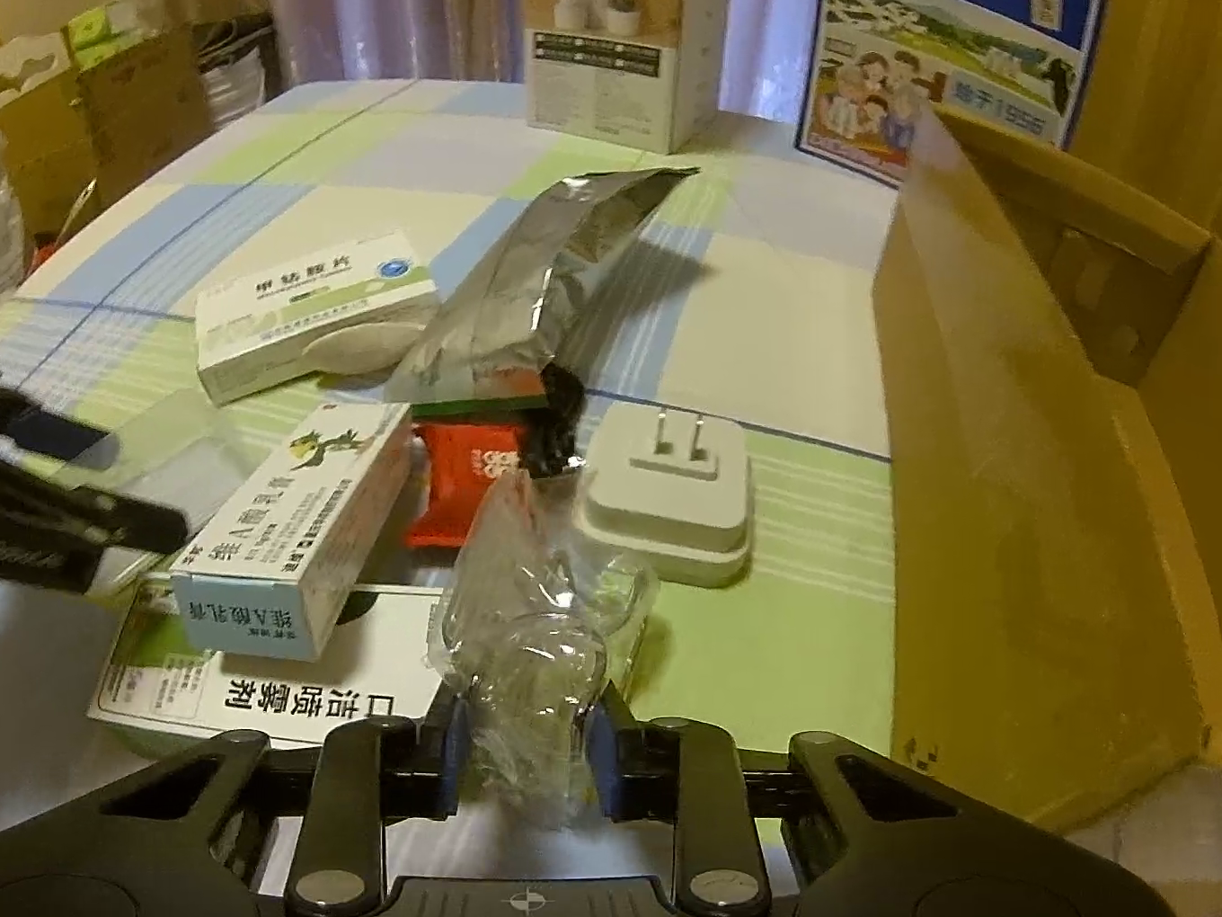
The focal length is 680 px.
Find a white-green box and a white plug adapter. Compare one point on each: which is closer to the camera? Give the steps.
White-green box: pixel (266, 577), depth ≈ 15.4 cm
White plug adapter: pixel (665, 492), depth ≈ 22.2 cm
Compare the depths: 15.4 < 22.2
Closer to the camera: white-green box
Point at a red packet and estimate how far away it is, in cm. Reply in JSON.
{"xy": [471, 456], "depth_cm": 24.7}
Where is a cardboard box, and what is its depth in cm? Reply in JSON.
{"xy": [625, 9], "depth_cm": 37.7}
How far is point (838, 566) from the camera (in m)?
0.233
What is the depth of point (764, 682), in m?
0.207
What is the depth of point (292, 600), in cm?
15.6
